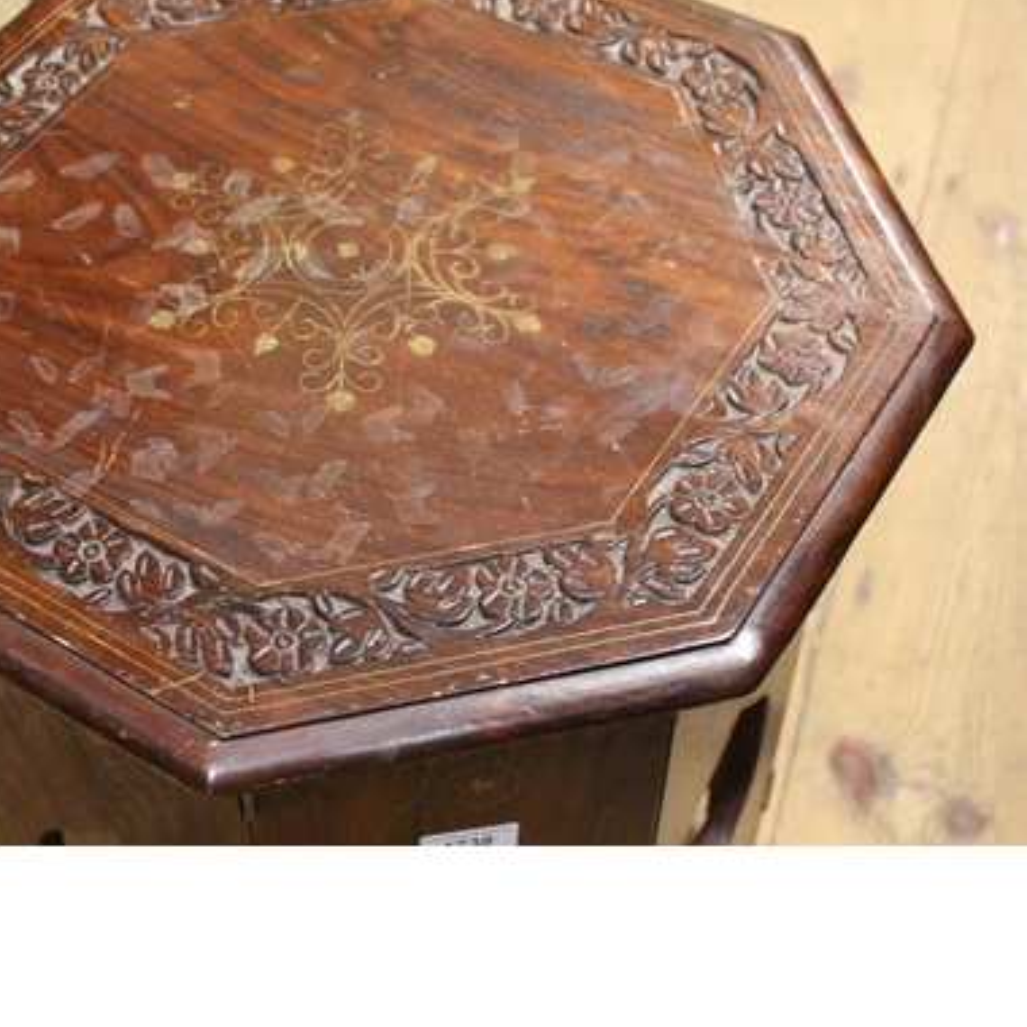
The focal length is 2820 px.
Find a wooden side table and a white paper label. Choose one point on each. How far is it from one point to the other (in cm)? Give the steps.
Wooden side table: at (363, 395), depth ≈ 108.4 cm
White paper label: at (477, 836), depth ≈ 110.5 cm
Offset across the image ≈ 17.8 cm
Depth offset = 110.5 - 108.4 = 2.1 cm
Straight-line distance = sqrt(offset across the image^2 + depth offset^2) = sqrt(17.8^2 + 2.1^2) = 17.9 cm
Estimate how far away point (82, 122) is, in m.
1.198
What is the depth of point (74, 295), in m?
1.124
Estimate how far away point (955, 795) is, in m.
1.353
